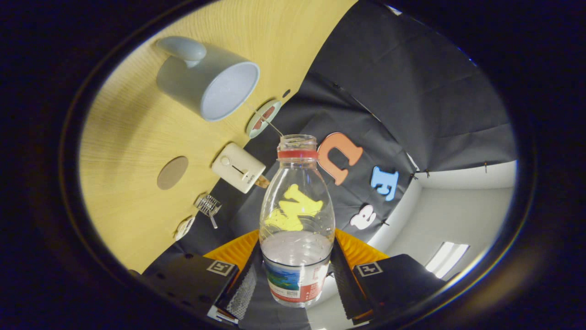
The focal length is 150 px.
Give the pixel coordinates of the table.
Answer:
(132, 137)

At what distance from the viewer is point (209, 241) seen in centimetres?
75.7

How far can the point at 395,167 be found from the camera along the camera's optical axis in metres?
1.09

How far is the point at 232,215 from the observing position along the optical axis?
77.6 centimetres

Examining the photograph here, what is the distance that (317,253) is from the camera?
0.09 metres

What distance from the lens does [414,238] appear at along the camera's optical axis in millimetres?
1215

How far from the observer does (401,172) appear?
1130mm

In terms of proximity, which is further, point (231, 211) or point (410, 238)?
point (410, 238)

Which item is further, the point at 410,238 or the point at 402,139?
the point at 410,238

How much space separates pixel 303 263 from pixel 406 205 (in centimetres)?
180.6

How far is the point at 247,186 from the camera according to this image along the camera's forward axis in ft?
1.43

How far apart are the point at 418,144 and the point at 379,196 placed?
0.58 metres

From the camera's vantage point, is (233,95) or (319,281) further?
(233,95)

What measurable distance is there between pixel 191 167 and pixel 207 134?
107mm

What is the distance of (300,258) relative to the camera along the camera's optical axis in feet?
0.29

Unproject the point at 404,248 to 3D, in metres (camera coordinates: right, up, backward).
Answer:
(1.324, -1.097, -1.226)

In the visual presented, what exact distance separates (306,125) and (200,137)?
0.66m

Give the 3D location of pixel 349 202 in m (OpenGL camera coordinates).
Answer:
(0.368, -0.261, -0.998)
